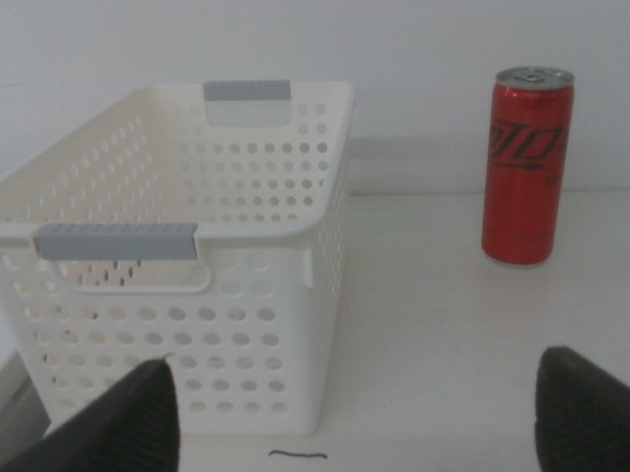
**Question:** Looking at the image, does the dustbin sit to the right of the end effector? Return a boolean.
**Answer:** False

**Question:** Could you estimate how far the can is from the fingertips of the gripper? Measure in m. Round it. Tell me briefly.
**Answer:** Looks like 0.35 m.

